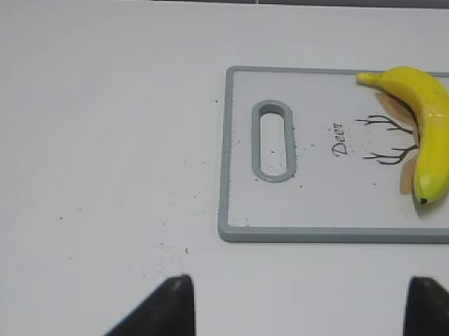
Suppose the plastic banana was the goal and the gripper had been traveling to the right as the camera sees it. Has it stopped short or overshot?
stopped short
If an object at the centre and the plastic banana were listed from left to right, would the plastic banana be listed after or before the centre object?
after
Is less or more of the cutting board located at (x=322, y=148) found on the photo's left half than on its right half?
less
